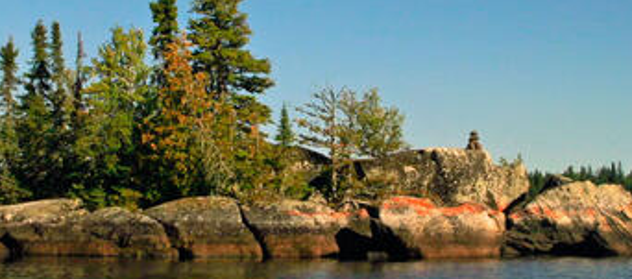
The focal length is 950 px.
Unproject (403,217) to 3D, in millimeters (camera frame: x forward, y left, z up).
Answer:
(55277, -4950, -4413)

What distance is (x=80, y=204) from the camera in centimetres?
6022

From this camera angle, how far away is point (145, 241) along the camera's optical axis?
180 feet

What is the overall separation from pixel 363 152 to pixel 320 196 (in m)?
4.81

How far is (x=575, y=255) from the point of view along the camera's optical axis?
2362 inches

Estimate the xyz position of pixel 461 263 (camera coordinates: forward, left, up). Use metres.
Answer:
(52.36, -7.71, -6.62)

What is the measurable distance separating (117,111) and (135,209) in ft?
52.7

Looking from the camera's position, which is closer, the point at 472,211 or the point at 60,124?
the point at 472,211

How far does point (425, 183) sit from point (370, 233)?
811cm

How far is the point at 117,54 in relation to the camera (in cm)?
7359

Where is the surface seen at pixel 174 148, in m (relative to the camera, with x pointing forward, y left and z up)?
(61.76, 9.28, -0.62)

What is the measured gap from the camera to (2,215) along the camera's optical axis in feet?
191

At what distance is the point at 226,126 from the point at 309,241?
39.8 ft

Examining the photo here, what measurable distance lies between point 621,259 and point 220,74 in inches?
1279

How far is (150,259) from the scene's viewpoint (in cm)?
5424

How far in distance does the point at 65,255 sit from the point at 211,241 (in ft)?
31.0

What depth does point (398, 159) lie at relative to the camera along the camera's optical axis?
2519 inches

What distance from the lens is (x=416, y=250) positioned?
181 ft

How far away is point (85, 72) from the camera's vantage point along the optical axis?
75.5 m

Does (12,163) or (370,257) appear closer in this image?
(370,257)
